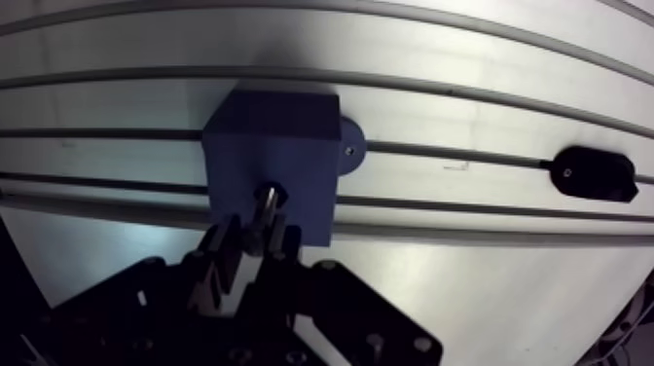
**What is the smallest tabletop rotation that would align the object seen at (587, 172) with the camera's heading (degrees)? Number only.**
90

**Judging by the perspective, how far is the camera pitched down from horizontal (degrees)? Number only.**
59

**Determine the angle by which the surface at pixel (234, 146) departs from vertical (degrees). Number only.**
89

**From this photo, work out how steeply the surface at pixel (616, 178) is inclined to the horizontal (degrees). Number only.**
53

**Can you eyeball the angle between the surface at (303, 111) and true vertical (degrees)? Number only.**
3

